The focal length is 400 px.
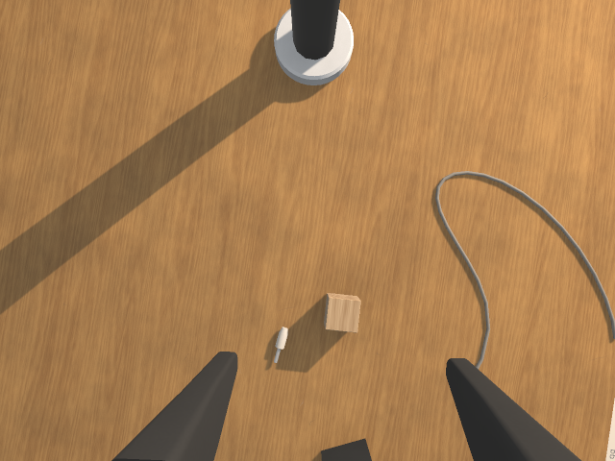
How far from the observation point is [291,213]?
0.469 m

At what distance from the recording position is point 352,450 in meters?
0.447

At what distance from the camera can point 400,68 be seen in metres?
0.473

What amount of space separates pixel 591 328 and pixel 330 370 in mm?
307

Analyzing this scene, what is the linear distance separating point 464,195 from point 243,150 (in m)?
0.262

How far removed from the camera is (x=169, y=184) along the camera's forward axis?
46.9 centimetres

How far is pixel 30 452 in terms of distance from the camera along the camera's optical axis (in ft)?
1.520

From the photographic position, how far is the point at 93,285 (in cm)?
46.7

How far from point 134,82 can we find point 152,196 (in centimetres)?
13.5

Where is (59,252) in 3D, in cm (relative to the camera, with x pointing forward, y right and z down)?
(46.7, -28.7, 2.5)

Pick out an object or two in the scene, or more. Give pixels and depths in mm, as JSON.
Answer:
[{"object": "plug", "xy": [281, 342], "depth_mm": 456}, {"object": "block", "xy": [342, 312], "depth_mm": 433}]

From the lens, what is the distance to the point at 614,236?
470 millimetres

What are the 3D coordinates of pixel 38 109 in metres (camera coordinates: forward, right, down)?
(0.470, -0.312, -0.141)

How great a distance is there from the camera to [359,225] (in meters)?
0.469

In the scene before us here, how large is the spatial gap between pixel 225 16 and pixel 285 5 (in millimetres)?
72
